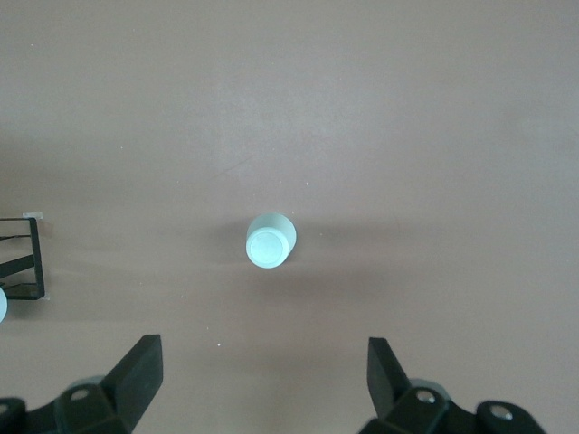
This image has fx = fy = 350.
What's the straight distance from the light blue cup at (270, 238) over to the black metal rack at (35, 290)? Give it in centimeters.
40.5
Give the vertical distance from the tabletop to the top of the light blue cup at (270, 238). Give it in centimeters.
8.6
